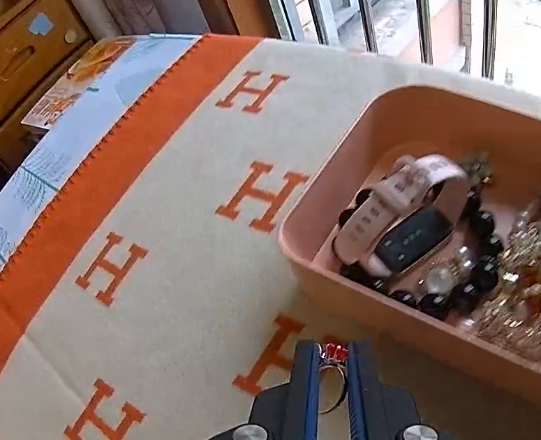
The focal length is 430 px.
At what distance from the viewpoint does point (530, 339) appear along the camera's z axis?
0.161 meters

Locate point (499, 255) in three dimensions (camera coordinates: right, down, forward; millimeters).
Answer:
(110, 17, 186)

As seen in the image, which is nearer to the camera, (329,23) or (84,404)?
(84,404)

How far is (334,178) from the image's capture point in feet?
0.720

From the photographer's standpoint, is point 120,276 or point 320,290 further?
point 120,276

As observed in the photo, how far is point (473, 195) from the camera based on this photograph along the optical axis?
210 millimetres

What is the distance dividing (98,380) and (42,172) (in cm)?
24.0

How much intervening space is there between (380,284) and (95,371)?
0.179 m

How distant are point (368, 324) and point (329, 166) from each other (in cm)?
8.0

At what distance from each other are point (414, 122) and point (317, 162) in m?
0.067

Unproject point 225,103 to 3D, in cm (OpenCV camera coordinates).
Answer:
(-3.7, -9.5, 33.9)

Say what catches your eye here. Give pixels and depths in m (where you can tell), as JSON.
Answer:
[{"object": "pink-strapped watch", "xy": [397, 218], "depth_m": 0.176}, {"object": "red stone", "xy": [336, 351]}, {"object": "blanket", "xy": [132, 218], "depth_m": 0.300}, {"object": "pink tray", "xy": [320, 183], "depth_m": 0.211}, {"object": "black bead bracelet", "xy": [456, 299]}]

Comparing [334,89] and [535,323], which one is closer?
[535,323]

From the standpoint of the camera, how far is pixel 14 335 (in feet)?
0.914

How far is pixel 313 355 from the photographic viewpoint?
0.359 feet

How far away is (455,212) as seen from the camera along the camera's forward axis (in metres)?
0.209

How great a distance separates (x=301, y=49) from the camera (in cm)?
35.2

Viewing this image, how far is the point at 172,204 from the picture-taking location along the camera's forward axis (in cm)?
29.4
